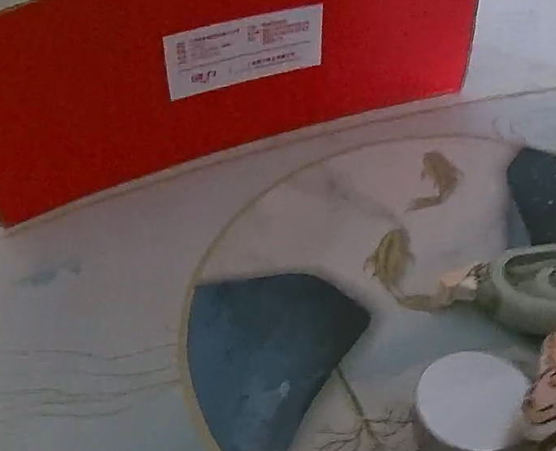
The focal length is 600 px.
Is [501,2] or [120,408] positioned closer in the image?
[120,408]

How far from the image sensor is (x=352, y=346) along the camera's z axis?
0.212m

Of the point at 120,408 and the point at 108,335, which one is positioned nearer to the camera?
the point at 120,408

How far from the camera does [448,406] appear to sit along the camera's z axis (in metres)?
0.174

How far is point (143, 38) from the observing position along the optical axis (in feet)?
0.863

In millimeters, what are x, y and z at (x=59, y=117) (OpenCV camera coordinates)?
(-103, -54, 270)

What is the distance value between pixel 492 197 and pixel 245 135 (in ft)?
0.430

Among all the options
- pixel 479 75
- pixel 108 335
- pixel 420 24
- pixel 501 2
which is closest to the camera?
pixel 108 335

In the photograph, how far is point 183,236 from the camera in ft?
0.883

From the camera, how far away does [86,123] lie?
0.279m

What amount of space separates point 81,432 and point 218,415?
5.0 cm

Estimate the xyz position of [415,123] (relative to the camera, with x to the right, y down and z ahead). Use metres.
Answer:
(0.074, -0.058, 0.330)

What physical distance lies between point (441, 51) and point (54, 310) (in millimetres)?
247

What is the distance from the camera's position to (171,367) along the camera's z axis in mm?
213

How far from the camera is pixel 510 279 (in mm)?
213

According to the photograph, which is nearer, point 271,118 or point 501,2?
point 271,118

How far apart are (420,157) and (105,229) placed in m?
0.159

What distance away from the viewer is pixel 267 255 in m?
0.254

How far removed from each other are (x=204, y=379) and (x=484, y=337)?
103mm

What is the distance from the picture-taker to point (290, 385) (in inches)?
7.95

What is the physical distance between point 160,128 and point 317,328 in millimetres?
138

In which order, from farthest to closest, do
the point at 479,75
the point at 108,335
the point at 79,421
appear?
the point at 479,75 → the point at 108,335 → the point at 79,421

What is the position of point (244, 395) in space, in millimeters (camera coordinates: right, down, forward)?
(-12, 57, 200)
